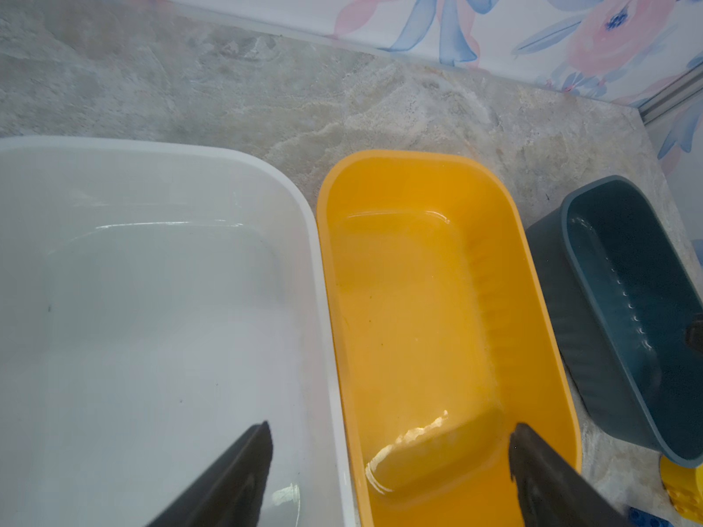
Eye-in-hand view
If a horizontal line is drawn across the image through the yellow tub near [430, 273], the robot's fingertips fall below it.
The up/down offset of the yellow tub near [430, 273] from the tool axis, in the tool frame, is 3.6cm down.
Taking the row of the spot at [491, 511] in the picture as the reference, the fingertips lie above it.
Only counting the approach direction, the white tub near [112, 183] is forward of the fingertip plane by 10.3cm.
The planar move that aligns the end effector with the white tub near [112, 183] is 14.9cm left and 5.5cm up.
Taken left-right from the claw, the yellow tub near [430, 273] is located 3.9cm right.
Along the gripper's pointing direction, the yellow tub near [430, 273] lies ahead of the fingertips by 17.8cm.
